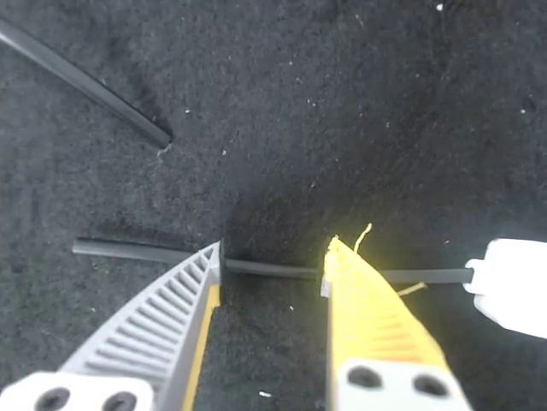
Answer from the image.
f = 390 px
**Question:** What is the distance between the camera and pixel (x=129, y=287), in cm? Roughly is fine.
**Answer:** approximately 13 cm

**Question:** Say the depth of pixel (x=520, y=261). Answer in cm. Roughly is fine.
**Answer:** approximately 13 cm

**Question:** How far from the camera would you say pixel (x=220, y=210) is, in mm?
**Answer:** approximately 135 mm

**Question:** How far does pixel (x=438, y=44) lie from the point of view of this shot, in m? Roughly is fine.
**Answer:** approximately 0.14 m

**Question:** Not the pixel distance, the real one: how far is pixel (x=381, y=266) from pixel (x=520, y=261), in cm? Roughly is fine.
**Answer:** approximately 4 cm

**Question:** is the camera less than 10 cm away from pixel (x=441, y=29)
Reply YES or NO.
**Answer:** NO

